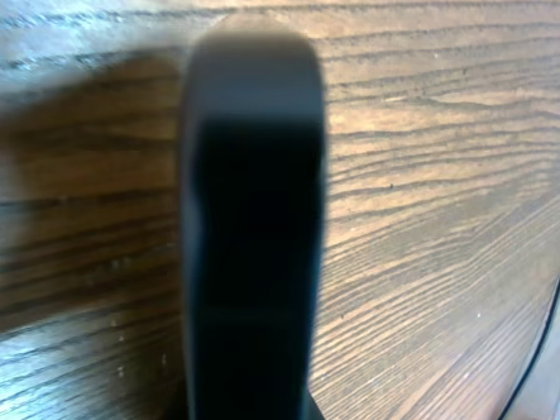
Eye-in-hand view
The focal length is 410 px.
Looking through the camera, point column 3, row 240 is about 8.3 cm away.
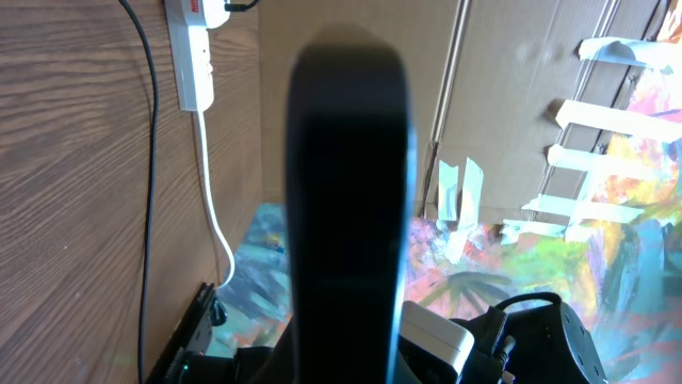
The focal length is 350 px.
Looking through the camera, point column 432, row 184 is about 93.0 cm away.
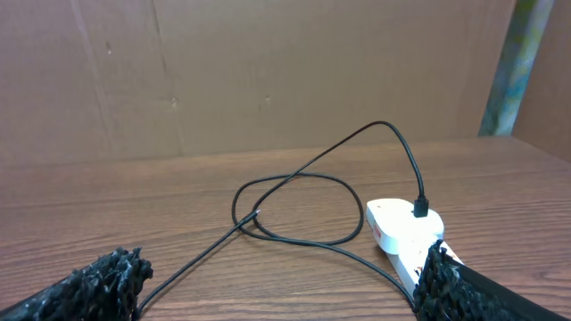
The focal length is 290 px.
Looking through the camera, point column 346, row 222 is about 39.8 cm away.
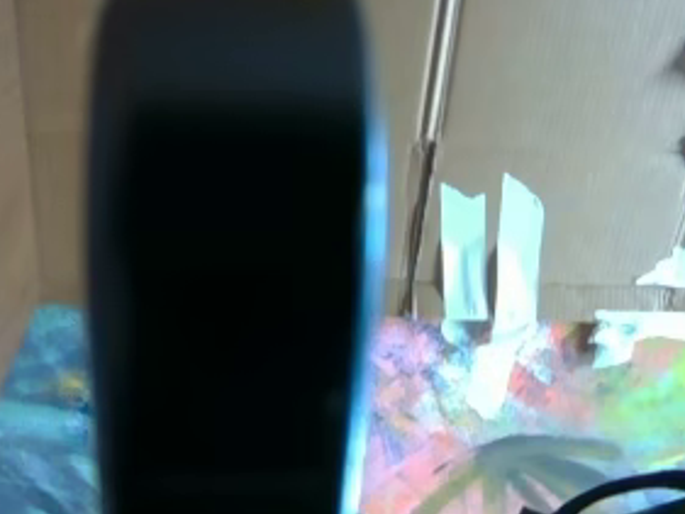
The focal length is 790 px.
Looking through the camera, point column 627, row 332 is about 105.0 cm away.
